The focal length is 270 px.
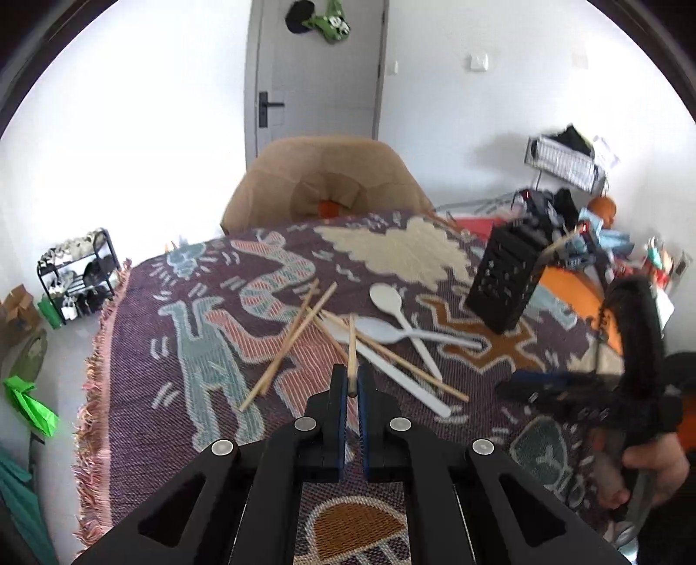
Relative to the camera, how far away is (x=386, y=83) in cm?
130.4

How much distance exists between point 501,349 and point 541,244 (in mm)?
139

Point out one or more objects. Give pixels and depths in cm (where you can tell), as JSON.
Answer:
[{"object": "wooden chopstick", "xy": [351, 343]}, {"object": "patterned cloth", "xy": [182, 330], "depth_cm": 27.9}, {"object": "tan padded chair", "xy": [326, 173], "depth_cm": 68.1}]

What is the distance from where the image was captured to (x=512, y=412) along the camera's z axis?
0.728 feet

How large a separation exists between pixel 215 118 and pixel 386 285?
152.1 centimetres

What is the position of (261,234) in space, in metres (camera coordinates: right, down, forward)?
(-0.170, -0.130, 0.481)

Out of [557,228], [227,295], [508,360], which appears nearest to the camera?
[508,360]

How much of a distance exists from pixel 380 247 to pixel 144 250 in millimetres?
1719

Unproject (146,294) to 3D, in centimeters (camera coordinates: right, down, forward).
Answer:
(-30.9, -1.1, 32.1)

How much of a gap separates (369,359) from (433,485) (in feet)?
0.71

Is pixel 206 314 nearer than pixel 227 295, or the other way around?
pixel 206 314

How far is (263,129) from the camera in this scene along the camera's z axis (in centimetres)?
128.8

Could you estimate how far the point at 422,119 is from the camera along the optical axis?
3.837ft

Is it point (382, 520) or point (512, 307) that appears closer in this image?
point (382, 520)

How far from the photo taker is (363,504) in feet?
0.52

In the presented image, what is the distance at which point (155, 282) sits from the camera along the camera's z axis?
1.136ft

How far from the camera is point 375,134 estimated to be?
1582 millimetres

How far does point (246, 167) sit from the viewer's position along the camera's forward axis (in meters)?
1.40
